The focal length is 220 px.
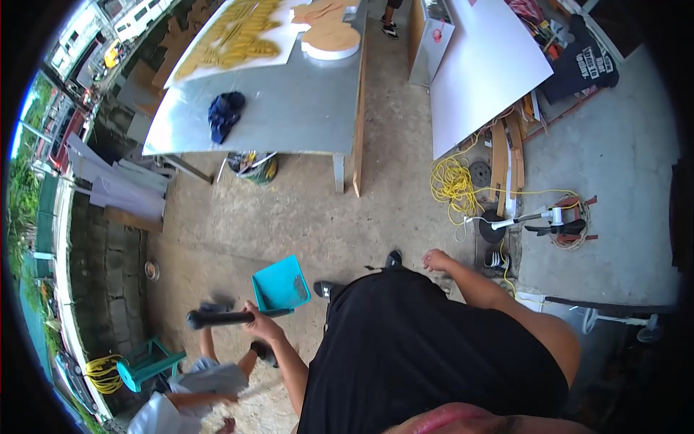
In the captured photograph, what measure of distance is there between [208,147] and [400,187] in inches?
53.08

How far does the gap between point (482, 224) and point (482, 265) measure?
1.090 ft

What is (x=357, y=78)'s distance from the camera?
0.905m

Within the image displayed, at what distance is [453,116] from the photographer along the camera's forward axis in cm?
137.2

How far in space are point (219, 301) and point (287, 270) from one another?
0.926 metres

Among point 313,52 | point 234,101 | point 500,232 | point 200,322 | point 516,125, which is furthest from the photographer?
point 500,232

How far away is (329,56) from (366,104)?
91.5 cm

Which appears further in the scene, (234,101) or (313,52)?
(313,52)

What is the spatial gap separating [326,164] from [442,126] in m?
0.966

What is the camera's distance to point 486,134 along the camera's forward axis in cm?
129.4

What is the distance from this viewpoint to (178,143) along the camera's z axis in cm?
88.6

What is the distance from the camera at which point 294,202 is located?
1579 mm

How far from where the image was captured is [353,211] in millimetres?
1598

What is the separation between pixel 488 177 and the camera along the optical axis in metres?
1.623

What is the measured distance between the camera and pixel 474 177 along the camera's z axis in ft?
5.412

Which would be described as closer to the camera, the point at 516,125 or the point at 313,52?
the point at 313,52

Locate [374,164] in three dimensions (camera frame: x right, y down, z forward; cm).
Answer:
(20.7, -39.8, 169.3)

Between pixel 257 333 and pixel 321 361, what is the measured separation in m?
0.258

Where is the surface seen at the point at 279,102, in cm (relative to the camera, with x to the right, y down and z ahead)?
(-31.9, -52.3, 90.1)

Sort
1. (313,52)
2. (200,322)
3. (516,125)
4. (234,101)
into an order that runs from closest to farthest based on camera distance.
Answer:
1. (200,322)
2. (234,101)
3. (313,52)
4. (516,125)

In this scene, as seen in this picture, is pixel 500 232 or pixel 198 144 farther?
pixel 500 232

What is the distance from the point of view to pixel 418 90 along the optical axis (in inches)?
70.91

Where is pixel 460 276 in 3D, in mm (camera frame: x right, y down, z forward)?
(305, 166, 531)
